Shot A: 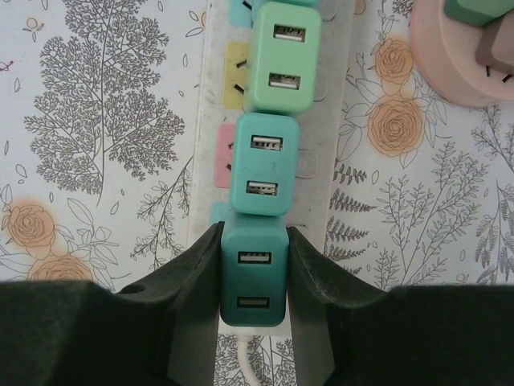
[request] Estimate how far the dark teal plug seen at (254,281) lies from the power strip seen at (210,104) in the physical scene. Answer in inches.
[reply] 3.7
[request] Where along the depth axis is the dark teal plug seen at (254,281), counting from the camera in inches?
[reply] 4.7
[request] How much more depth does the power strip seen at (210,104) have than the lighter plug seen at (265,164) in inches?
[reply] 1.6
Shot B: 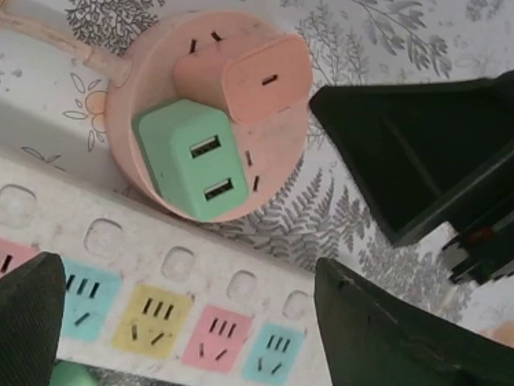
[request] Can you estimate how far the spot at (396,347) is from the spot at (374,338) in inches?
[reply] 0.4
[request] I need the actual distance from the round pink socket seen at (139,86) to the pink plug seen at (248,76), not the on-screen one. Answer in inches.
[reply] 2.0
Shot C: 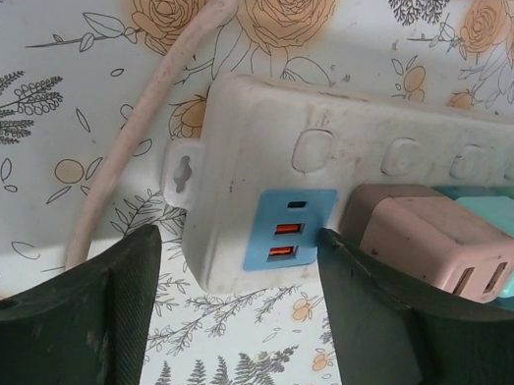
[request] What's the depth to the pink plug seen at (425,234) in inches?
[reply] 4.9
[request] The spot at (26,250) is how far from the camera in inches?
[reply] 5.2
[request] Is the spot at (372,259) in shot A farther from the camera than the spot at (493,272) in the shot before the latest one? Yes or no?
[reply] yes
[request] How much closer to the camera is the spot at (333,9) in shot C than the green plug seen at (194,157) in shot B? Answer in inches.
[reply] 2.2
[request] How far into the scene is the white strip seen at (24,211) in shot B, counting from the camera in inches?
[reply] 8.2
